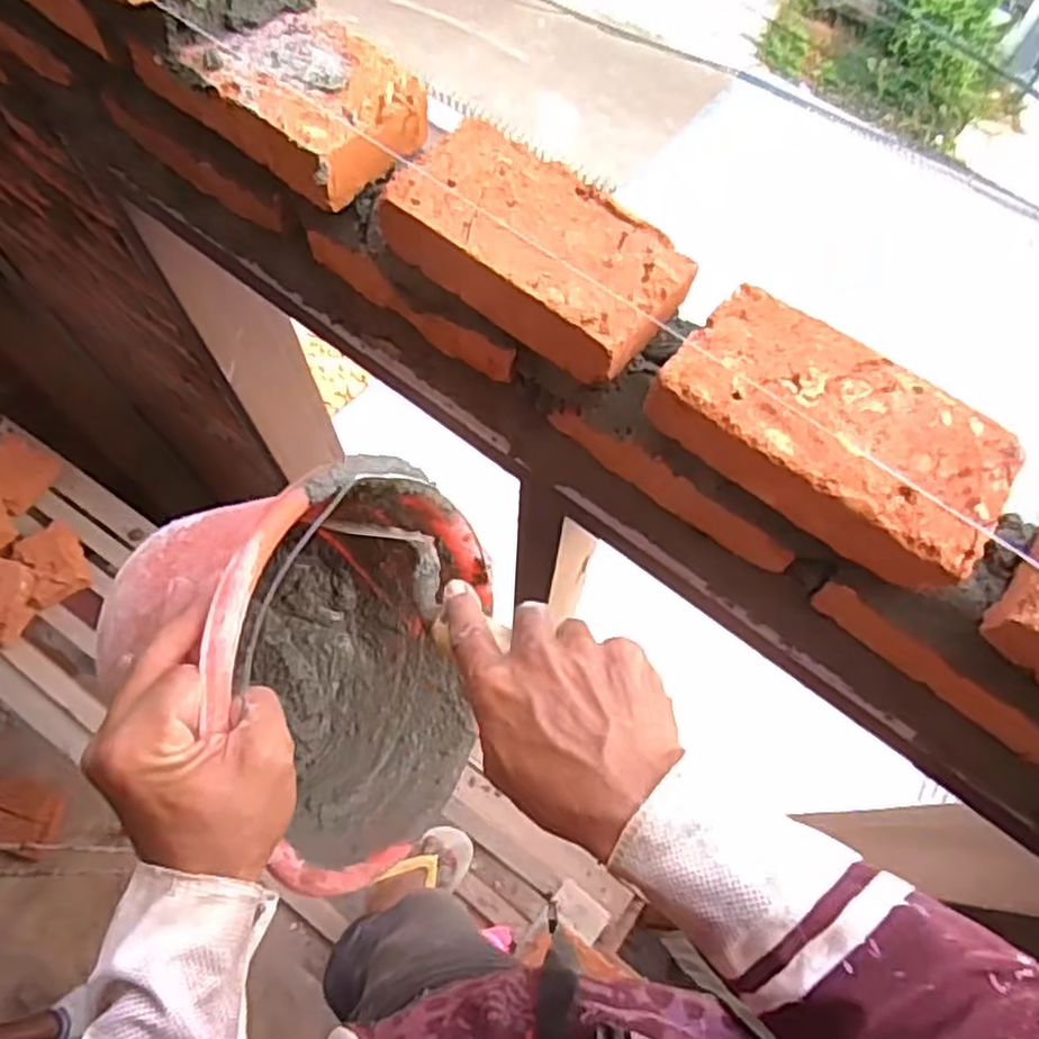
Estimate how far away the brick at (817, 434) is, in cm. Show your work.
Edges: (679, 347), (990, 532)
Actual size ≈ 21.2 cm
Size in the image = √((990 − 679)² + (532 − 347)²) = 362 px
Focal length ≈ 790 px
Depth = focal length × actual size ÷ size in the image = 790 × 21.2 ÷ 362 = 46.3 cm
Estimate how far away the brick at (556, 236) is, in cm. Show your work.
Edges: (399, 169), (647, 343)
Actual size ≈ 19.7 cm
Size in the image = √((647 − 399)² + (343 − 169)²) = 303 px
Depth = focal length × actual size ÷ size in the image = 790 × 19.7 ÷ 303 = 51.4 cm
